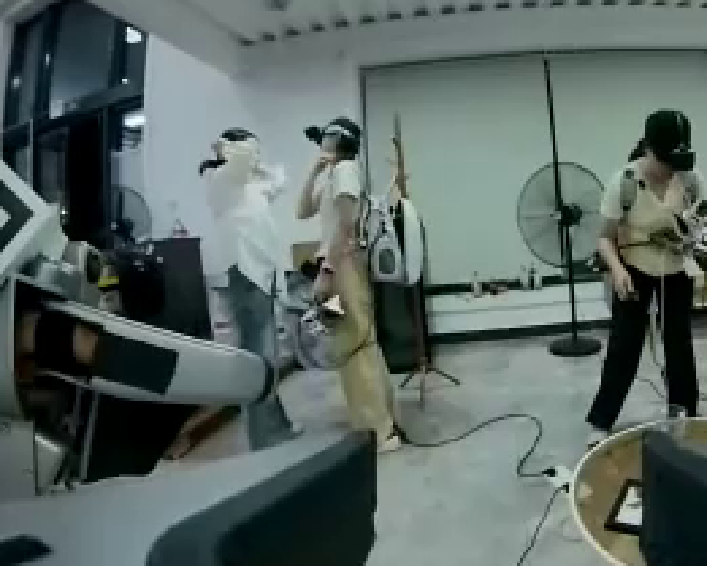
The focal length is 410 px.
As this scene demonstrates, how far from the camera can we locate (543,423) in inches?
70.34

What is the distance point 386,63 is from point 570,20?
1646mm

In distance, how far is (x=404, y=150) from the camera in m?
3.490

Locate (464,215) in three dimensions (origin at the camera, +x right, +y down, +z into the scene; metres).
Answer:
(0.921, -0.575, 3.382)

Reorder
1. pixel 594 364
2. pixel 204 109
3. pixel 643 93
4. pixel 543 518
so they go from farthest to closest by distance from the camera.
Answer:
pixel 204 109 → pixel 643 93 → pixel 594 364 → pixel 543 518

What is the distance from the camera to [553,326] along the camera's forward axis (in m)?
3.104

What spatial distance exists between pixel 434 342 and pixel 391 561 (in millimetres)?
2380

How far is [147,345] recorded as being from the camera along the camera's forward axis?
179 mm

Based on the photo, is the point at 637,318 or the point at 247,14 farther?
the point at 247,14

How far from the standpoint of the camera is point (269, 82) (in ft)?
11.933

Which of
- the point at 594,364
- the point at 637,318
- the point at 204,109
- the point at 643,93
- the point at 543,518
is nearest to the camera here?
the point at 543,518

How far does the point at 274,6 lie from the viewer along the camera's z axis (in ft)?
7.719

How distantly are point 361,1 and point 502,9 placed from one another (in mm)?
1179

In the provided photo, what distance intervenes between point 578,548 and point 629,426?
2.615 ft

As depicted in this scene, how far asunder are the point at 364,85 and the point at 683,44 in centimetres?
293.0

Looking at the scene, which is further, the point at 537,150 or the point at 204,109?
the point at 204,109

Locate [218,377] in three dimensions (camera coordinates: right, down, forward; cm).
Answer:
(-6.1, 4.2, 19.2)

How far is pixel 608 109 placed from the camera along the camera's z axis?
2.836 metres

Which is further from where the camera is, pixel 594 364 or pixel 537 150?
pixel 537 150

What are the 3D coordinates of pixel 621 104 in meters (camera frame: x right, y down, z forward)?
(2.216, -1.562, 2.783)

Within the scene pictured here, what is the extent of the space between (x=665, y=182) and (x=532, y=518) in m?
1.297

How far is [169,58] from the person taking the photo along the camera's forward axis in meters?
3.941

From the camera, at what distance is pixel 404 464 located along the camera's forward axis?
1.738 meters
